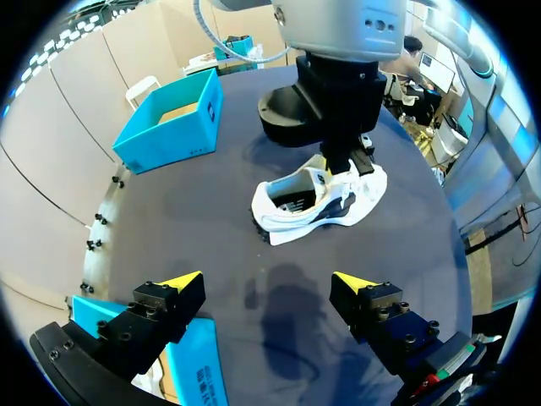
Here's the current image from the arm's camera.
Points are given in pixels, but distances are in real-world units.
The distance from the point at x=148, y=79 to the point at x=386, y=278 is 269.3cm.
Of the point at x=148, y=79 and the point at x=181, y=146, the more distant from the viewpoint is the point at x=148, y=79.
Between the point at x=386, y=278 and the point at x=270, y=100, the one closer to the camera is the point at x=270, y=100.
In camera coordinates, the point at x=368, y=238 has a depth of 31.3cm.
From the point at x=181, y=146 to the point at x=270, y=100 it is 36.2cm.
